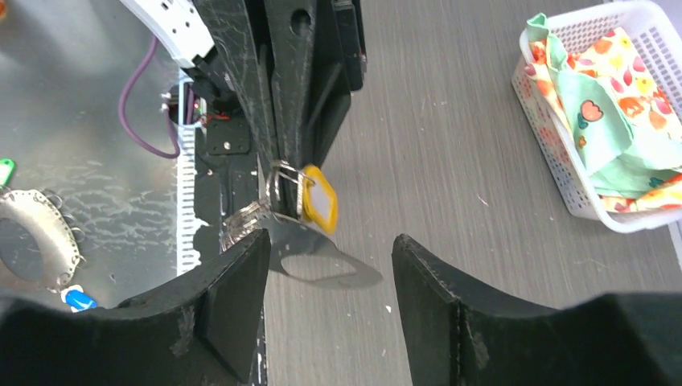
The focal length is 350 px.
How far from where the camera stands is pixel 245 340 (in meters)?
0.110

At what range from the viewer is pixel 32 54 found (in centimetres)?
58.6

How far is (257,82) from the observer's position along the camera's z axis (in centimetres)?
14.0

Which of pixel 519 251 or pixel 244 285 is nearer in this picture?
pixel 244 285

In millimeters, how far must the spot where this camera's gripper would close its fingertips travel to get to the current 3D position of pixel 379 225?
426

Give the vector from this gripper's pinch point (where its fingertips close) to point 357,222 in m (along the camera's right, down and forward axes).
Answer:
(0.037, 0.023, 0.417)

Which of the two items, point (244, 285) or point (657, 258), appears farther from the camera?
point (657, 258)

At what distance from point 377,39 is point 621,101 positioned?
1.415 feet

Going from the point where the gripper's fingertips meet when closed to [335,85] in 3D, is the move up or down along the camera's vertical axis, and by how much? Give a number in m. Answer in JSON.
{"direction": "up", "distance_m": 0.075}

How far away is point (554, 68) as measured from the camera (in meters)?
0.480

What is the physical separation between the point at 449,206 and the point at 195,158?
1.401 feet

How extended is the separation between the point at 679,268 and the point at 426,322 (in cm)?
76.1

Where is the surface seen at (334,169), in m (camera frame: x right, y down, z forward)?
(-0.004, -0.047, 0.583)

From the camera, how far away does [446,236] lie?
1.879 feet

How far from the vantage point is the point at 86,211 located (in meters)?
0.535

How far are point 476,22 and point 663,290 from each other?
57.8cm

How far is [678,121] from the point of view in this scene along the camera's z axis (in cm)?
56.7

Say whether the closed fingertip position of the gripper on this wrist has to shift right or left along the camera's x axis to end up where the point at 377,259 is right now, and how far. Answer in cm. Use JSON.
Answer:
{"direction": "right", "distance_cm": 6.8}

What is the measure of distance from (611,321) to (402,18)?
0.722 m

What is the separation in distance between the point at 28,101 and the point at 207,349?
27.98 inches

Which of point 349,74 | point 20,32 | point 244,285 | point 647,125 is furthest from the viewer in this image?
point 20,32

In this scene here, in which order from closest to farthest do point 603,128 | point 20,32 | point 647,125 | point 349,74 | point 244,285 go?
1. point 244,285
2. point 349,74
3. point 603,128
4. point 647,125
5. point 20,32

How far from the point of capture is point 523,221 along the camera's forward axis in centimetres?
58.9

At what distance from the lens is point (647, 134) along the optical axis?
0.500m

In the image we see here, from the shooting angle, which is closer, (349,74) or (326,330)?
(349,74)

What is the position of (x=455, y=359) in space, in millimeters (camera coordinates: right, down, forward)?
(25, 34, 72)

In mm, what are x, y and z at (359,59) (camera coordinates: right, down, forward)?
(11, -70, 176)
